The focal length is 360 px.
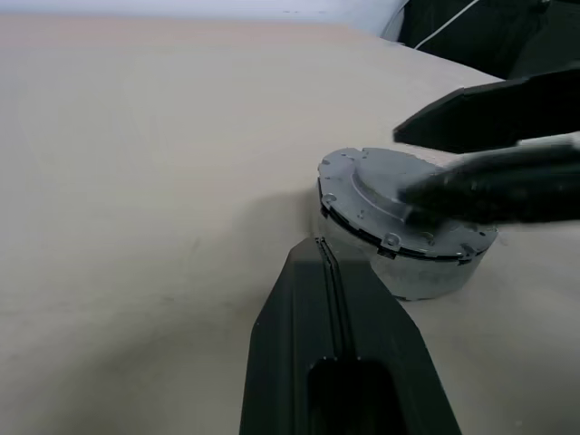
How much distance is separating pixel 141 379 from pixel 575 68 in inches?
7.63

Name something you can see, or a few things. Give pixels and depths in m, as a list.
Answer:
- motor housing (426, 271): 0.145 m
- lid (381, 195): 0.156 m

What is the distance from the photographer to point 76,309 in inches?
5.37

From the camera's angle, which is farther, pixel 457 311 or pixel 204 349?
pixel 457 311

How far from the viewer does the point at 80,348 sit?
125mm

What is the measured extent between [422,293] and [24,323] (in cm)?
16.0

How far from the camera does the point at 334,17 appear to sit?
2.713 feet

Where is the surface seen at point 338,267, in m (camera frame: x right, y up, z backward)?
(0.010, -0.010, -0.076)

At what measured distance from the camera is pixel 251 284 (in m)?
0.160

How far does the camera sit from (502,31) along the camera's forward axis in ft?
2.610

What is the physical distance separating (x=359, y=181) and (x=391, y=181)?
0.59 inches

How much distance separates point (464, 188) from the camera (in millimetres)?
115

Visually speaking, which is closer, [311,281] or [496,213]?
[311,281]

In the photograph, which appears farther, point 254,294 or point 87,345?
point 254,294

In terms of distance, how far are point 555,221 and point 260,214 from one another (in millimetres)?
137

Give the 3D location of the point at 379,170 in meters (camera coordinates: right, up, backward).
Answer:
(0.044, 0.025, -0.175)

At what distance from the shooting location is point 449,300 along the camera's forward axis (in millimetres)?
171

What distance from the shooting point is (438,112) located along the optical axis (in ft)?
0.496
